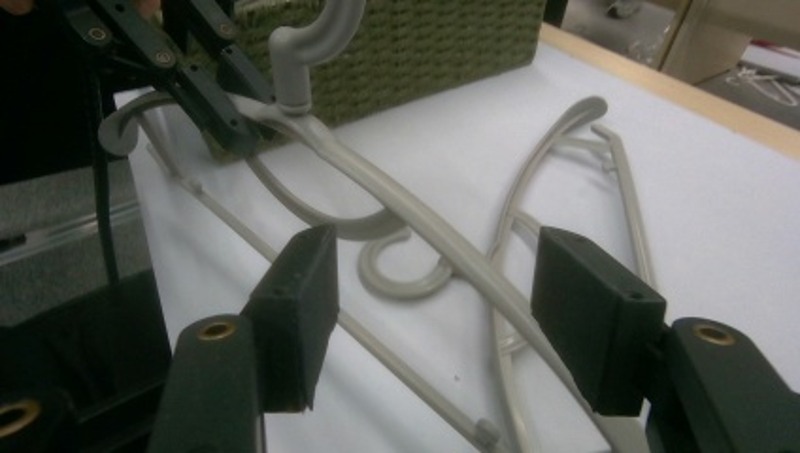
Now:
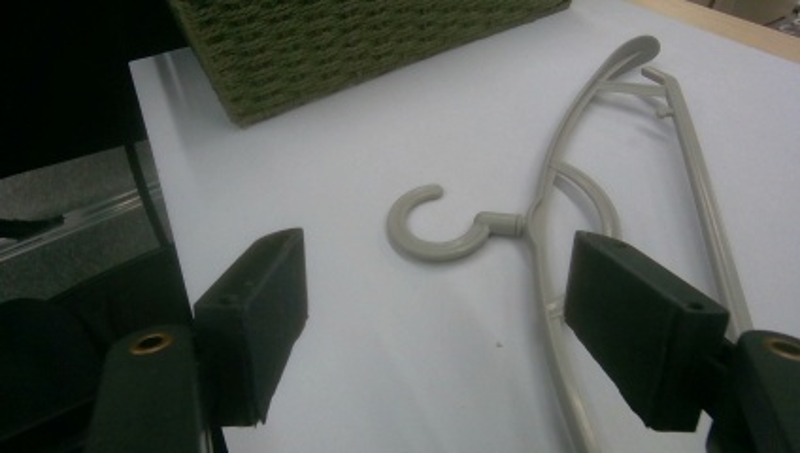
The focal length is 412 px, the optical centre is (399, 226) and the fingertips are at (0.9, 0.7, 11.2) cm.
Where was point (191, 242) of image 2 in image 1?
[171, 271]
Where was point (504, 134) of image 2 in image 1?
[468, 181]
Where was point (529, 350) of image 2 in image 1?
[482, 383]
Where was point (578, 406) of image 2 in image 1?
[521, 428]
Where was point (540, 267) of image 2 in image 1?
[495, 307]
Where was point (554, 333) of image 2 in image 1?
[505, 367]
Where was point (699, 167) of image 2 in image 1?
[635, 216]
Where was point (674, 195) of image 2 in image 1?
[616, 242]
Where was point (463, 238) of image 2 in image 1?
[428, 278]
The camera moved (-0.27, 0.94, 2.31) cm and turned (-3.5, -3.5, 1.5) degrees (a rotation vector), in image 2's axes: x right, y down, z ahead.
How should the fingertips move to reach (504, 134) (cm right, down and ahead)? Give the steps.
In image 1: (468, 181)
Lens distortion: small
Corrected for the turn = (468, 181) rotated by (3.5, 3.5, -1.5) degrees = (493, 152)
Parallax in y = 152 − 134 = 18 px
Pixels from centre = 152 − 226 = -74 px
Depth = (focal length × move down − pixels from centre × move ahead) ÷ parallax = (412 × 0.94 − (-74) × 2.31) ÷ 18 = (387.28 − (-170.94)) ÷ 18 = 558.22 ÷ 18 = 31.0 cm
Right of the camera = (x − centre x) × depth ÷ focal length = (504 − 399) × 31.0 ÷ 412 = 7.9 cm
Down from the camera = (y − centre y) × depth ÷ focal length = (134 − 226) × 31.0 ÷ 412 = -6.9 cm
From the fingertips = (right, down, depth) − fingertips = (7.9, -6.9, 31.0) − (0.9, 0.7, 11.2) = (7.0, -7.6, 19.8) cm
Would the fingertips close on that exact spot? no
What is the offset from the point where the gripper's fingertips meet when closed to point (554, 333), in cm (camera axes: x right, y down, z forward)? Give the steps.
In image 1: (505, 367)
Lens distortion: small
Corrected for the turn = (505, 367) rotated by (3.5, 3.5, -1.5) degrees = (533, 339)
Parallax in x = 533 − 554 = -21 px
Pixels from centre = 533 − 399 = 134 px
Depth = (focal length × move right − pixels from centre × move ahead) ÷ parallax = (412 × (-0.27) − 134 × 2.31) ÷ (-21) = (-111.24 − 309.54) ÷ (-21) = -420.78 ÷ (-21) = 20.0 cm
Right of the camera = (x − centre x) × depth ÷ focal length = (554 − 399) × 20.0 ÷ 412 = 7.5 cm
Down from the camera = (y − centre y) × depth ÷ focal length = (333 − 226) × 20.0 ÷ 412 = 5.2 cm
From the fingertips = (right, down, depth) − fingertips = (7.5, 5.2, 20.0) − (0.9, 0.7, 11.2) = (6.6, 4.5, 8.8) cm
Would the fingertips close on that exact spot? no
